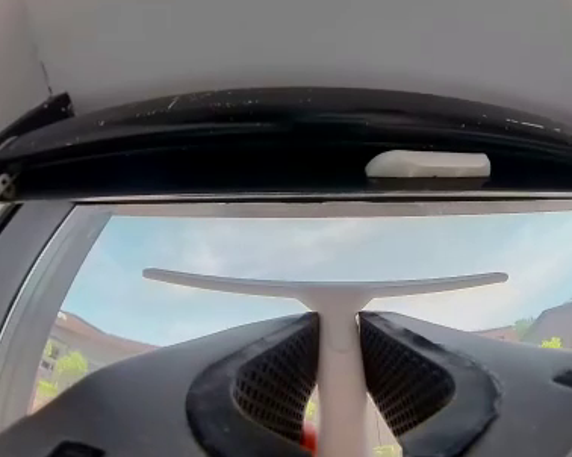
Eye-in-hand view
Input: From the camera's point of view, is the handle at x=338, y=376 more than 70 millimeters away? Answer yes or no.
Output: yes
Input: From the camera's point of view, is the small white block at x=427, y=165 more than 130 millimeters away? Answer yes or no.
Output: no
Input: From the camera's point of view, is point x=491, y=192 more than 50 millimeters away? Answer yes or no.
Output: yes
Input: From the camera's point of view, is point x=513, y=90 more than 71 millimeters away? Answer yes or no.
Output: yes
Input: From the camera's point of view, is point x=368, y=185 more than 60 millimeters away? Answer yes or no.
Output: yes
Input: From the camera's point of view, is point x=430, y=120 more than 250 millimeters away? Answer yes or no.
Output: no
